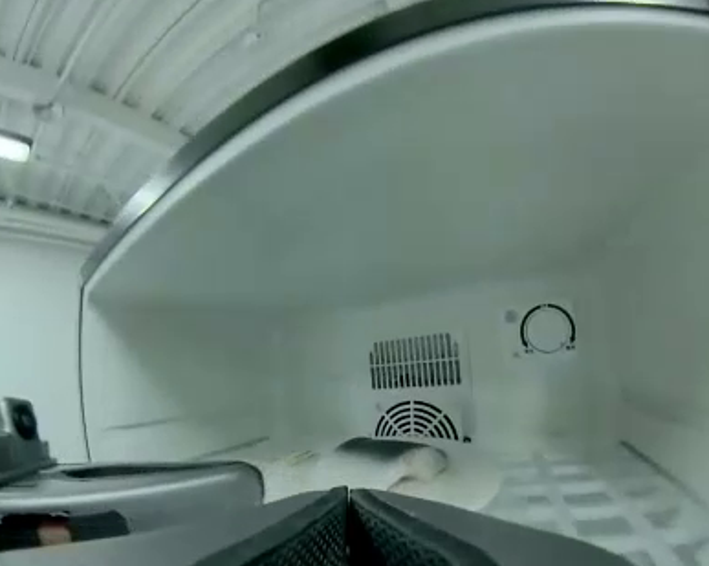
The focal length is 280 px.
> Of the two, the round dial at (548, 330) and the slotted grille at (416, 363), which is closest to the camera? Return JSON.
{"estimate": "round dial"}
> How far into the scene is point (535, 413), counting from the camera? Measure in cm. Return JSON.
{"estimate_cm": 20.6}
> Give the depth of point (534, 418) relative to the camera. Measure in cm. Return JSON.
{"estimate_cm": 20.5}
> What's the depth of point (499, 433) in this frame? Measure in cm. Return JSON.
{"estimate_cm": 21.4}
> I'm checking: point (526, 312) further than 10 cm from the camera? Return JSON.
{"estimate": true}
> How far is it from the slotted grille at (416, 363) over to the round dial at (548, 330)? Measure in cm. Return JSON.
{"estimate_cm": 12.8}
